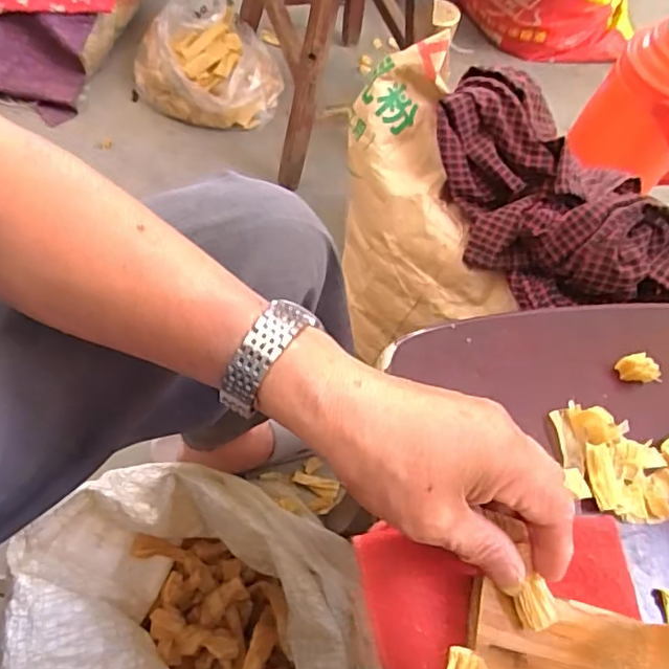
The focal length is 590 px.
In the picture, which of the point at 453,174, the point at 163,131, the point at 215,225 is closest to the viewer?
the point at 215,225

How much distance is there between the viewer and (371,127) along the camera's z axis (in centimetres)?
68.1

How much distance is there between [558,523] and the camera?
276mm

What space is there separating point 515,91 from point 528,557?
52.4 centimetres

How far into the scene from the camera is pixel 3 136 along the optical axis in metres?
0.254

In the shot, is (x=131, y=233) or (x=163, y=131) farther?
(x=163, y=131)

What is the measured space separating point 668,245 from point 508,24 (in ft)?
2.534

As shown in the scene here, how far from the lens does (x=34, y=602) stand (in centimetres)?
44.6

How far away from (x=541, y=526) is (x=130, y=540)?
39.9 cm

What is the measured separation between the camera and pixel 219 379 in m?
0.273

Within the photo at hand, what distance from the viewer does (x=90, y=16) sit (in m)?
0.990

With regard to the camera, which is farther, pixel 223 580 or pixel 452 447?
pixel 223 580

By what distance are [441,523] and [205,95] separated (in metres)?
0.928

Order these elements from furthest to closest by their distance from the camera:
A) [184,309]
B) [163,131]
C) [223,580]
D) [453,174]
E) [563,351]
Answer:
[163,131]
[453,174]
[223,580]
[563,351]
[184,309]

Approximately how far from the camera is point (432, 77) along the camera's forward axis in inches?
26.56

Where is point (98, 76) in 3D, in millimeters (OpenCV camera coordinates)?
(-453, -491, 1090)

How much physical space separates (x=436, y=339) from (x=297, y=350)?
16.5cm

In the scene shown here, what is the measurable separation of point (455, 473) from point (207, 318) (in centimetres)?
12.7

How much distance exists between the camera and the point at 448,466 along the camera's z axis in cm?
25.8

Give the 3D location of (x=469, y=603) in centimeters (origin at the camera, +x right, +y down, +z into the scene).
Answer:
(7.0, 14.3, 31.9)

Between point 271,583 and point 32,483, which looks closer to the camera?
point 32,483

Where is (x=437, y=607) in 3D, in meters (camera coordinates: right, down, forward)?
(0.053, 0.146, 0.319)

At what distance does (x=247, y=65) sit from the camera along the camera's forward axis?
1.028m
